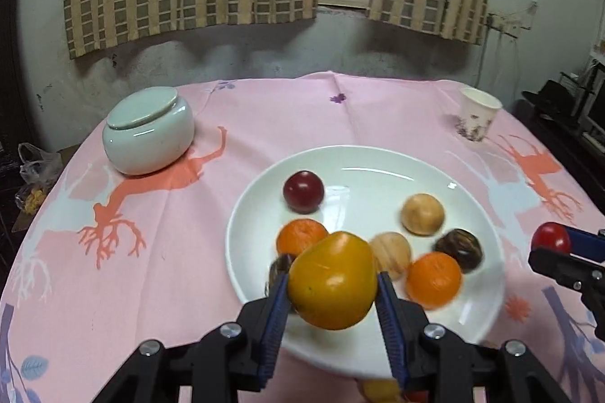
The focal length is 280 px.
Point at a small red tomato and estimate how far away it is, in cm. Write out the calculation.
Position in the image: (304, 187)
Opposite edges: (292, 210), (314, 173)
Size in the image = √((314 − 292)² + (210 − 173)²) = 43 px
True size ≈ 4.1 cm
Depth = focal length × true size / size in the image = 280 × 4.1 / 43 = 26.7 cm
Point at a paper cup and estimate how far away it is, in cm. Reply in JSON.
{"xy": [480, 107], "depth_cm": 36.7}
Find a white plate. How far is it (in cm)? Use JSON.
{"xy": [367, 182], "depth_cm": 31.6}
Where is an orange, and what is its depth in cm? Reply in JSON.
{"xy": [435, 274], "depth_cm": 19.8}
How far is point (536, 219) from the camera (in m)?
0.307
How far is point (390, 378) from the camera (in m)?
0.149
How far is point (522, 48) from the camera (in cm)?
92.0
